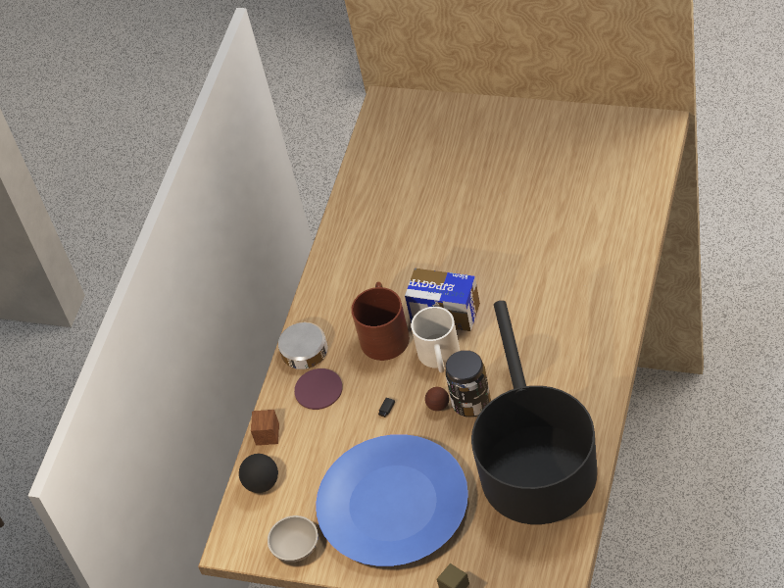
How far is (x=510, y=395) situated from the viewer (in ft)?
9.963

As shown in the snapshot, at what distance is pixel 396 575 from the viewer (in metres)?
2.980

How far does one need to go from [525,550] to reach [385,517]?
0.795ft

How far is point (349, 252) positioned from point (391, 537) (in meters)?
0.627

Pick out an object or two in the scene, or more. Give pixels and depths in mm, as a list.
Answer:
- ball (258, 472): 3071 mm
- block (265, 427): 3144 mm

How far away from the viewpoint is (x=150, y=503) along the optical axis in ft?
11.235

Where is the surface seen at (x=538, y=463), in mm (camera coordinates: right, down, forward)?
(245, 282, 3068)

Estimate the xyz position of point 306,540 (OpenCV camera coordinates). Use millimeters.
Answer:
(-142, 408, 3042)

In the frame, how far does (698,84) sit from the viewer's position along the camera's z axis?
473.4cm

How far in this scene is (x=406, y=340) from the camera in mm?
3252

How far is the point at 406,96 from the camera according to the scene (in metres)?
3.648

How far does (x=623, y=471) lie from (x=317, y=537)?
1216 mm

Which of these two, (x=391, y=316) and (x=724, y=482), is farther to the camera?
(x=724, y=482)

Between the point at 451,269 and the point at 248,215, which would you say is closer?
the point at 451,269

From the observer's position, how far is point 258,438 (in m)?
3.163

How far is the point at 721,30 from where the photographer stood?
4.841 meters

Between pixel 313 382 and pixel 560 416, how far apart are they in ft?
1.493

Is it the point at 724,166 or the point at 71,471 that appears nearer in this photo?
the point at 71,471
